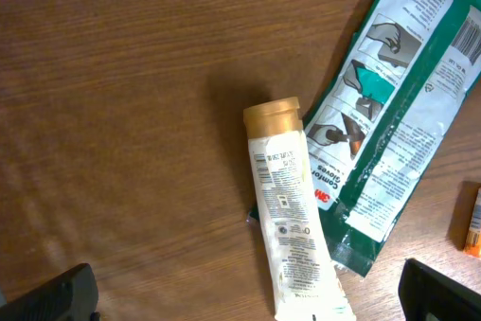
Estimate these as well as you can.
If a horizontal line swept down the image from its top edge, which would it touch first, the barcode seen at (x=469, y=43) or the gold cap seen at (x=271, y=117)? the barcode
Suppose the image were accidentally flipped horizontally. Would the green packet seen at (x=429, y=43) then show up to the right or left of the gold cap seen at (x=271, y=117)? left
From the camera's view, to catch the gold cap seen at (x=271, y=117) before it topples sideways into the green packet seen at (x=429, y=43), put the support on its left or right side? right
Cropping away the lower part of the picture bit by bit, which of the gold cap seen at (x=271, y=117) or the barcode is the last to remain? the barcode
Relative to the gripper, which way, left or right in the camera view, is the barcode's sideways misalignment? right
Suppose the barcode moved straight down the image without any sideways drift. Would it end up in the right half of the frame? yes
